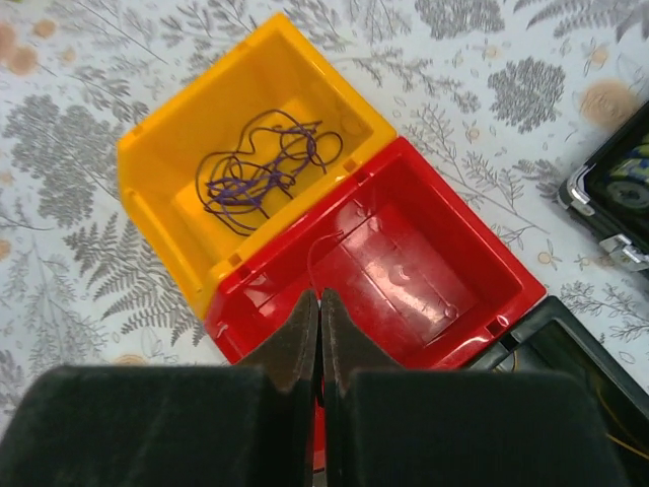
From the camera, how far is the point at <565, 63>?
307 mm

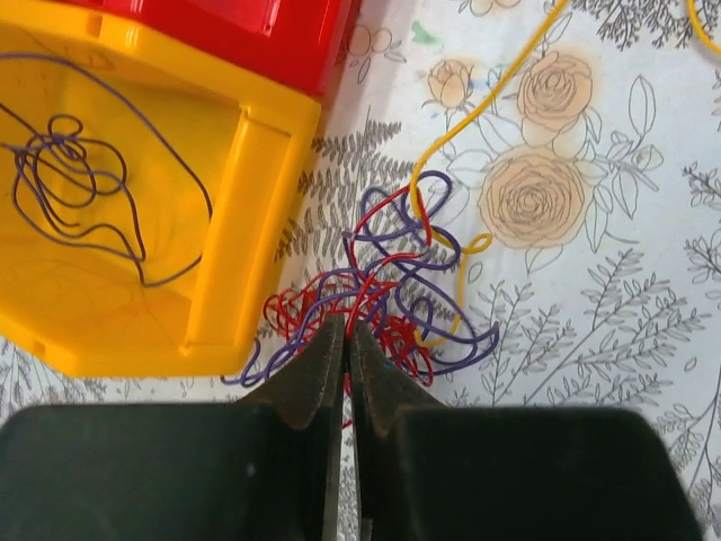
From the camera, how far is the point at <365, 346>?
114 mm

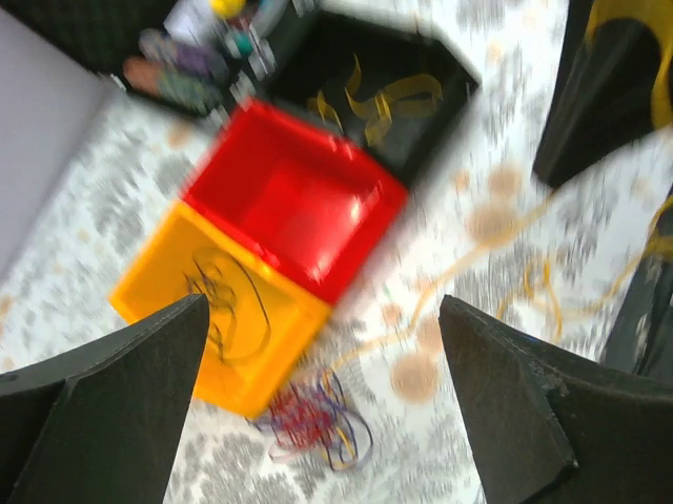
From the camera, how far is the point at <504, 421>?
96 mm

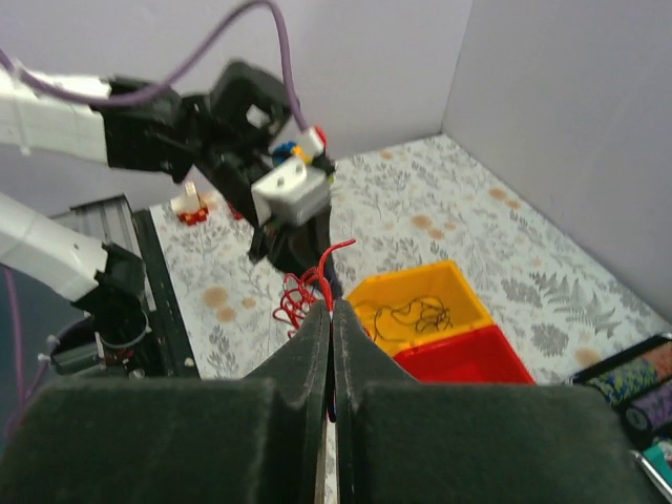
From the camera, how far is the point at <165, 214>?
766 mm

